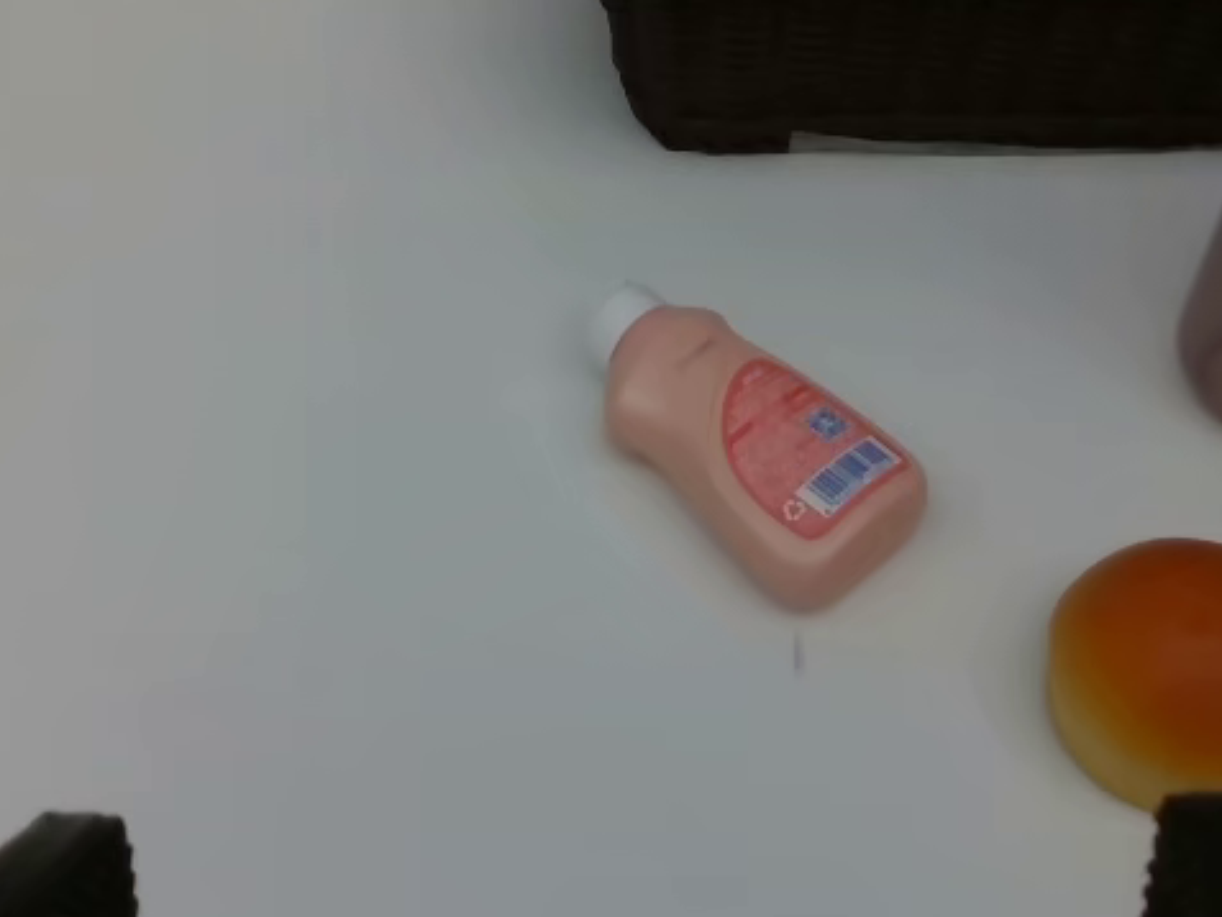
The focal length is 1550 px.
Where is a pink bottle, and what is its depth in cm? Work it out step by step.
Location: (762, 441)
Opposite edges: (611, 303), (880, 563)
Size in pixels = sqrt((880 - 611)**2 + (563 - 303)**2) = 374 px
True size ~ 11.1 cm
Distance = focal length * true size / size in pixels = 1550 * 11.1 / 374 = 46.0 cm
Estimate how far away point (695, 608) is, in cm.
42.4
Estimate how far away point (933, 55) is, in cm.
48.9
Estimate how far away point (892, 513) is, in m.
0.409
